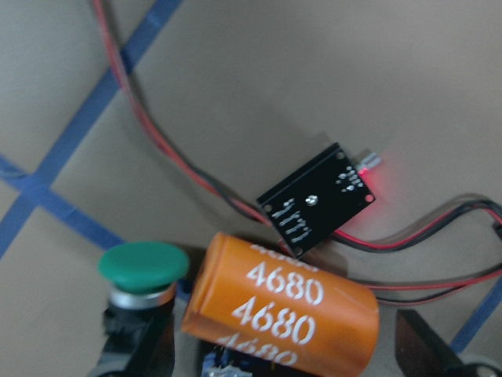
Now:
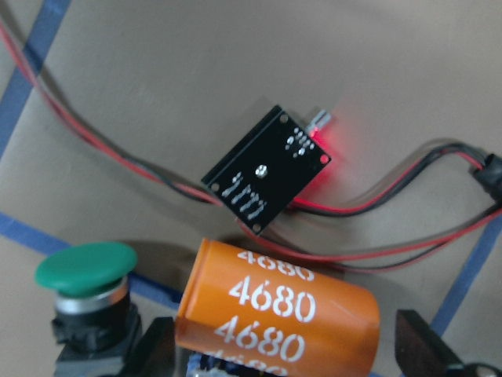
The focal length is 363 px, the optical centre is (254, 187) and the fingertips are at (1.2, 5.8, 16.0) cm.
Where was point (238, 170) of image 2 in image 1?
[291, 196]
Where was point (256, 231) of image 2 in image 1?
[297, 254]
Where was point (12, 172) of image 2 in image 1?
[83, 164]
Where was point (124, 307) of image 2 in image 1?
[168, 308]
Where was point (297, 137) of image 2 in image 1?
[349, 175]
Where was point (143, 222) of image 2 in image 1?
[193, 229]
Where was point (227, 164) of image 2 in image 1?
[282, 189]
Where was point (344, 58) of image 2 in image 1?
[400, 108]
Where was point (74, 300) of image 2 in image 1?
[128, 295]
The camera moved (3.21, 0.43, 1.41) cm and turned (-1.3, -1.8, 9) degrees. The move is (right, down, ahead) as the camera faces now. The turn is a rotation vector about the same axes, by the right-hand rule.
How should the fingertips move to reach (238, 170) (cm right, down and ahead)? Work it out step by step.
Match in image 1: (291, 196)
Lens distortion: small
With the camera's turn undone = (291, 196) rotated by (1.3, 1.8, -9) degrees = (303, 181)
Parallax in x = 303 - 238 = 65 px
Pixels from centre = 303 - 254 = 49 px
Depth = (focal length * move right - pixels from centre * move ahead) / parallax = (363 * 3.21 - 49 * 1.41) / 65 = (1165.23 - 69.09) / 65 = 1096.14 / 65 = 16.9 cm
Right of the camera = (x - centre x) * depth / focal length = (238 - 254) * 16.9 / 363 = -0.7 cm
Down from the camera = (y - centre y) * depth / focal length = (170 - 187) * 16.9 / 363 = -0.8 cm
Offset = (right, down, depth) - fingertips = (-0.7, -0.8, 16.9) - (1.2, 5.8, 16.0) = (-1.9, -6.6, 0.9) cm
Would the fingertips close on that exact spot? no
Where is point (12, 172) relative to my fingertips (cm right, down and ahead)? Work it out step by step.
Match in image 1: (83, 164)
Lens distortion: small
With the camera's turn undone = (83, 164) rotated by (1.3, 1.8, -9) degrees = (94, 182)
Parallax in x = 94 - 12 = 82 px
Pixels from centre = 94 - 254 = -160 px
Depth = (focal length * move right - pixels from centre * move ahead) / parallax = (363 * 3.21 - (-160) * 1.41) / 82 = (1165.23 - (-225.6)) / 82 = 1390.83 / 82 = 17.0 cm
Right of the camera = (x - centre x) * depth / focal length = (12 - 254) * 17.0 / 363 = -11.3 cm
Down from the camera = (y - centre y) * depth / focal length = (172 - 187) * 17.0 / 363 = -0.7 cm
Offset = (right, down, depth) - fingertips = (-11.3, -0.7, 17.0) - (1.2, 5.8, 16.0) = (-12.5, -6.5, 1.0) cm
Would the fingertips close on that exact spot? no
